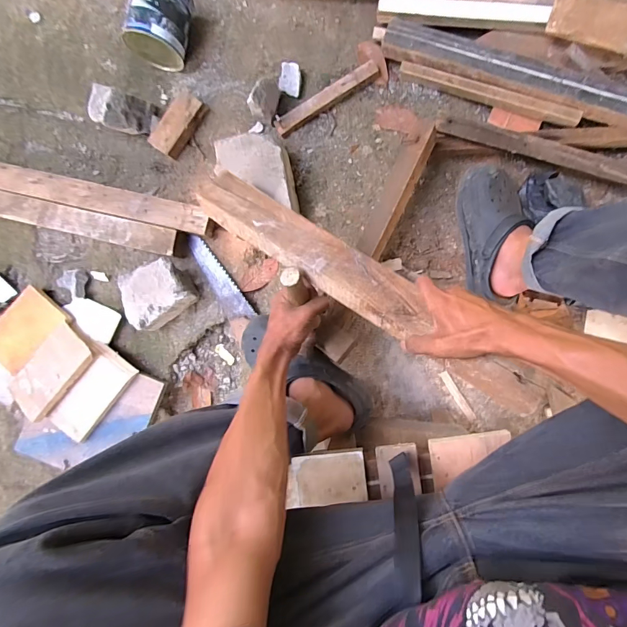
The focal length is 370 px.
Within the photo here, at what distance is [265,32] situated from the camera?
2.746 feet

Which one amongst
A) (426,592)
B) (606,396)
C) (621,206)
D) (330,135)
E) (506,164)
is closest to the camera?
(606,396)

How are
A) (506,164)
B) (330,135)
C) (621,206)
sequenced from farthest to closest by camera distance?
(330,135) > (506,164) > (621,206)

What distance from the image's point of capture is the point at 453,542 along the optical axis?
1.087ft

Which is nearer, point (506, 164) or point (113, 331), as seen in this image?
point (506, 164)

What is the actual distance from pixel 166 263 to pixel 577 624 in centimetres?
78.7

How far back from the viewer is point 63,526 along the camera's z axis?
320 millimetres

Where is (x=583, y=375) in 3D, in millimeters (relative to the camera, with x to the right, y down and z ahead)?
(233, 53, 289)

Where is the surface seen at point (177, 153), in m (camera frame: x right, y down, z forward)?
(-0.286, -0.348, 0.865)

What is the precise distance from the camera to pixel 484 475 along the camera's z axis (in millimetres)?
383

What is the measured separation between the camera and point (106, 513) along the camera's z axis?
1.124ft

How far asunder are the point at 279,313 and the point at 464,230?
0.408 metres

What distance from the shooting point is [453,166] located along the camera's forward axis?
2.457ft

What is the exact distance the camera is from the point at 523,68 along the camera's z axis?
65.5 cm

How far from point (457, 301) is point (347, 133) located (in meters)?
0.548

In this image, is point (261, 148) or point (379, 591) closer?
point (379, 591)

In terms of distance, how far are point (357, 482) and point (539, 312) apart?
1.613 feet

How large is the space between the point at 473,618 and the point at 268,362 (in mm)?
335

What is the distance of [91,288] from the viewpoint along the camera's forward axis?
891 mm

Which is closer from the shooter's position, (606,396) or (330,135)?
(606,396)

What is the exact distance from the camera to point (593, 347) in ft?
0.947

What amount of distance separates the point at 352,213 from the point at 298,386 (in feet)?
1.285

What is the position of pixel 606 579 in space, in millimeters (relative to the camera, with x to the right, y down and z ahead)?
(266, 241, 296)
